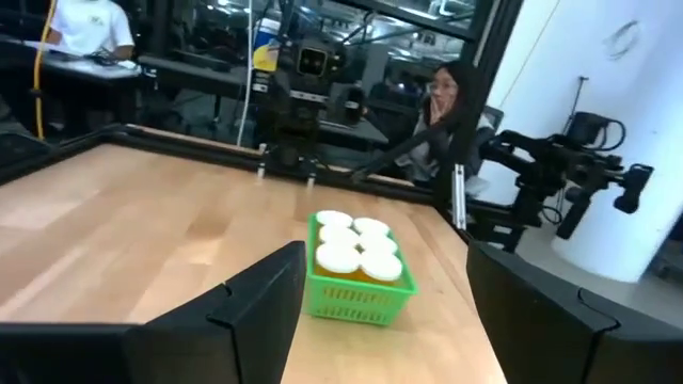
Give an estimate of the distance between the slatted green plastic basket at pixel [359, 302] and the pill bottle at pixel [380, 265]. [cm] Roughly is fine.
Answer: 4 cm.
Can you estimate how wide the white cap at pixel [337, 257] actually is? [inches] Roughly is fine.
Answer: 2 in.
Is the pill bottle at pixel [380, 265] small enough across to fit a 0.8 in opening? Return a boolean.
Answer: False
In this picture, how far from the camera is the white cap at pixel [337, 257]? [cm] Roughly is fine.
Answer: 35 cm.
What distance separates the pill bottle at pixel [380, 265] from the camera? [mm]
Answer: 361 mm.
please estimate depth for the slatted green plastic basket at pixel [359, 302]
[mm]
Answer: 356 mm.
